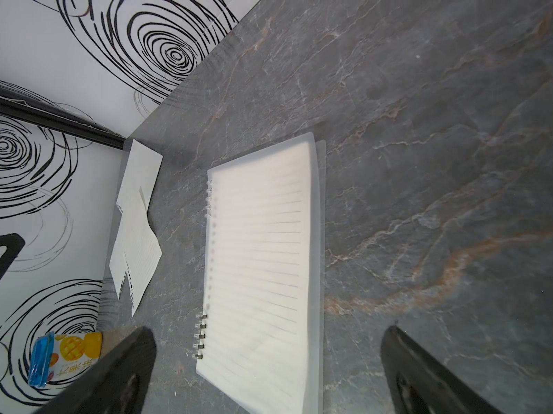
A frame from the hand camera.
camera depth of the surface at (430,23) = 151mm
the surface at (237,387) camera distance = 217mm
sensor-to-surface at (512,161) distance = 117mm
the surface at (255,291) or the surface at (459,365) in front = The surface at (459,365)
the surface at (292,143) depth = 203mm
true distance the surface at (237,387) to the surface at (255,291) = 85mm
